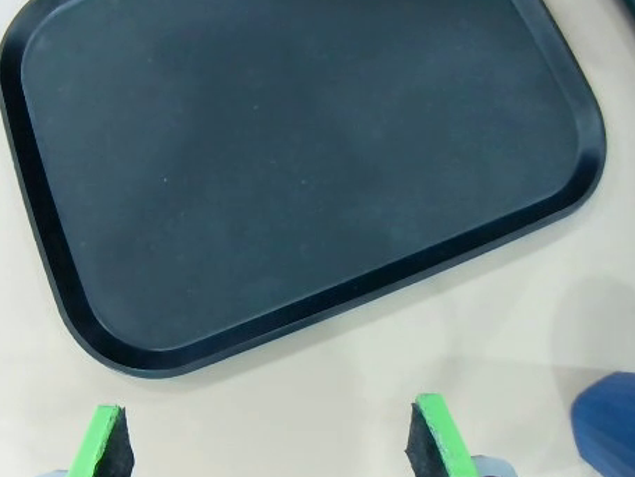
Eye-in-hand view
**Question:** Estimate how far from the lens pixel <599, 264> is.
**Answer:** ~286 mm

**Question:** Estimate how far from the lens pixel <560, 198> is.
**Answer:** ~280 mm

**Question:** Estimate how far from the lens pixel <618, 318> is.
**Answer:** ~283 mm

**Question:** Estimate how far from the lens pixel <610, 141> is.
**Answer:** ~294 mm

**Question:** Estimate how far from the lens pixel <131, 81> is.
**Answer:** ~282 mm

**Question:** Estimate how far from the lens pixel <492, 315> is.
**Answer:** ~280 mm

